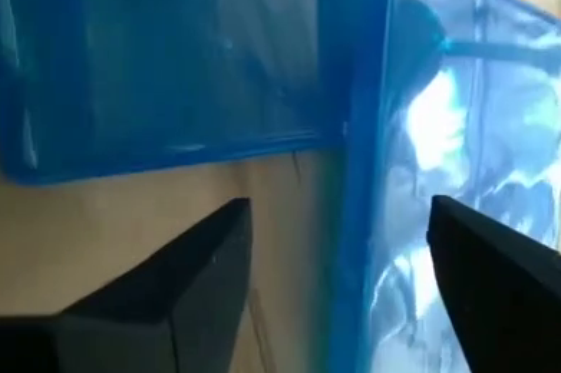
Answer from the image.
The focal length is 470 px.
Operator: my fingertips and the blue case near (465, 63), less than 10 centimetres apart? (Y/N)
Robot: Y
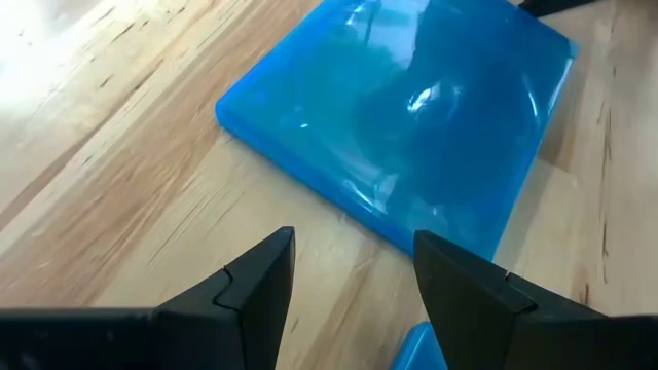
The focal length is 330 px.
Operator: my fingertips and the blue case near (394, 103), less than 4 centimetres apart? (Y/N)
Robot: N
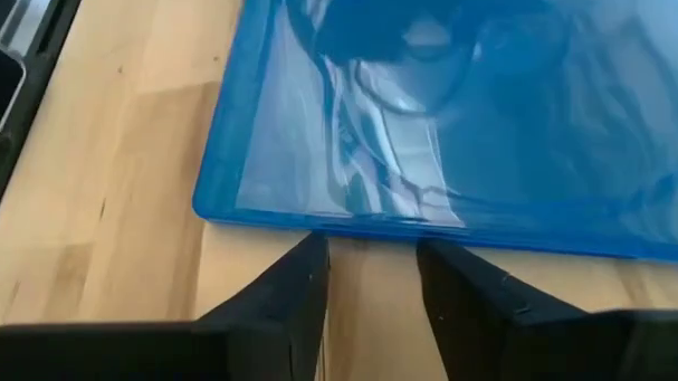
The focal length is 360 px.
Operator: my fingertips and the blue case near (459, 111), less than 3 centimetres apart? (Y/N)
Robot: N
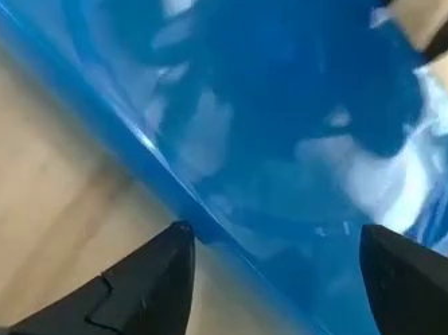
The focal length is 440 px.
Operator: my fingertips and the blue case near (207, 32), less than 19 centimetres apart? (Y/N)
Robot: Y
